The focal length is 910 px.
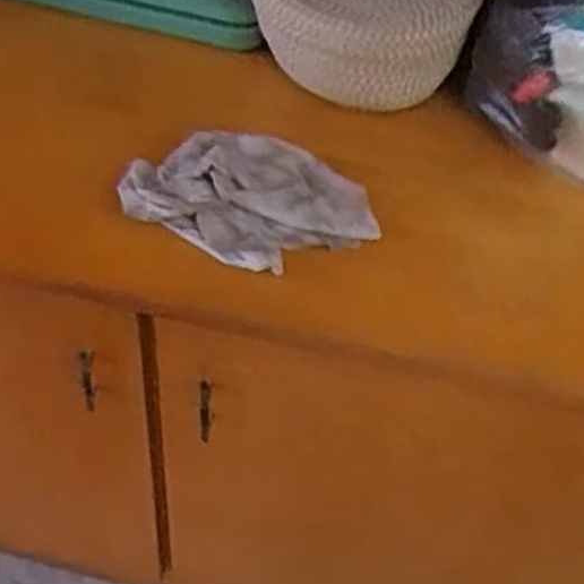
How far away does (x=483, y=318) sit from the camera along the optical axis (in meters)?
0.710

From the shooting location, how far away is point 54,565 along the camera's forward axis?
52.60 inches

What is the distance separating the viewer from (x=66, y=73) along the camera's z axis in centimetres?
86.1

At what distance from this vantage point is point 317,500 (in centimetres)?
95.2

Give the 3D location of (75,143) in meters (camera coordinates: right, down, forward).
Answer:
(-0.198, -0.136, 0.814)

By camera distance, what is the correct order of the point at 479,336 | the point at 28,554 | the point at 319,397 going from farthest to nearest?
the point at 28,554, the point at 319,397, the point at 479,336

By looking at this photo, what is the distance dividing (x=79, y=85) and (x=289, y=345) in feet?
1.116

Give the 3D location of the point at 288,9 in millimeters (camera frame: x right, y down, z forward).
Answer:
(-3, -243, 771)

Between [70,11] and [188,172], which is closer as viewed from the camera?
[188,172]

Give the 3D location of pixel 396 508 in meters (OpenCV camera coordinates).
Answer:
(0.101, 0.211, 0.915)

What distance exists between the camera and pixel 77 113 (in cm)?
83.0

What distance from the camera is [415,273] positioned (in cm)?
72.8

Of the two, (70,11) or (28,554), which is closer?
(70,11)

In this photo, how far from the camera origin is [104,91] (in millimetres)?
847

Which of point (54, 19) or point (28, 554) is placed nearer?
point (54, 19)

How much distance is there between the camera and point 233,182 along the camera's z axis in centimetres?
73.6

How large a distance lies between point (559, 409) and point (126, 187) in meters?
0.382

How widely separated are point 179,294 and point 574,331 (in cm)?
30.1

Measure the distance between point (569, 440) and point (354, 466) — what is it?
0.693 feet

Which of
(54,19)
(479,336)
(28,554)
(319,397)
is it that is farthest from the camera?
(28,554)

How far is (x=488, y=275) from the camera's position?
73.4 cm

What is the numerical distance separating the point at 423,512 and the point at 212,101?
44.2cm

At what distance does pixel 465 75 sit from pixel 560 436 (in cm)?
32.2
